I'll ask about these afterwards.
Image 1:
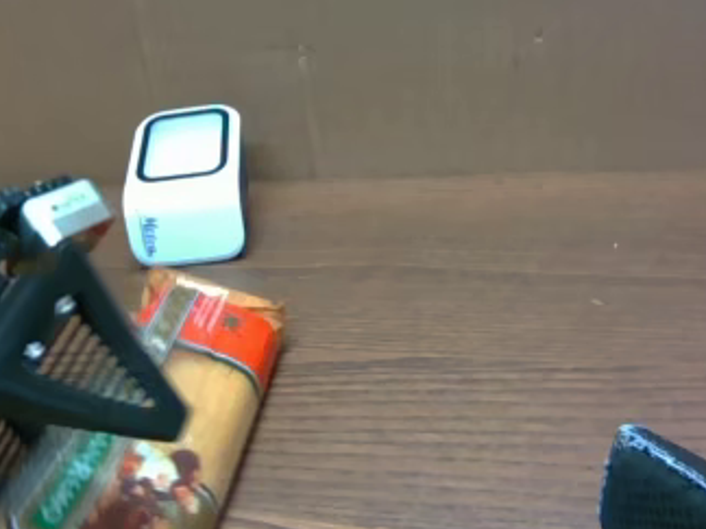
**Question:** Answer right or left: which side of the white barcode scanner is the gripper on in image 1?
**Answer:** Right.

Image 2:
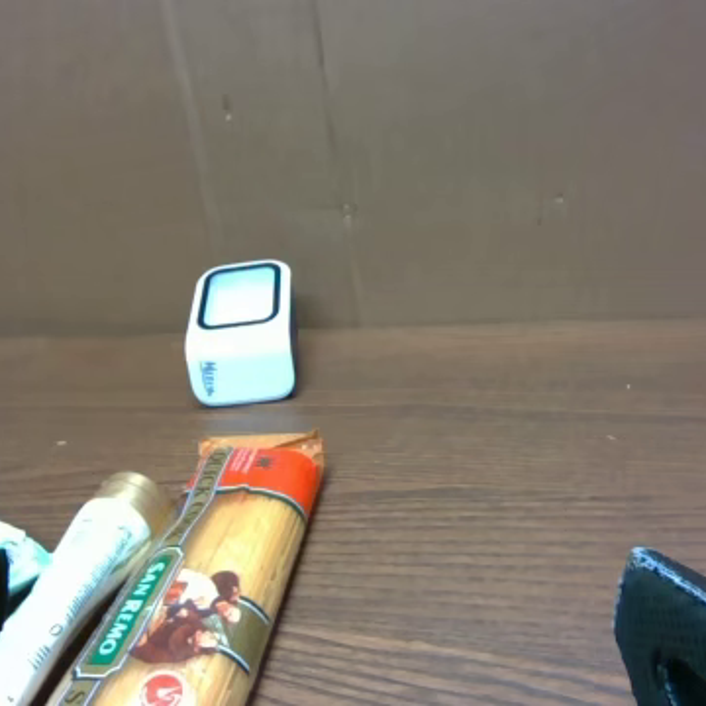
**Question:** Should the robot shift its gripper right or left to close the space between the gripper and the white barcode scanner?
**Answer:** Left.

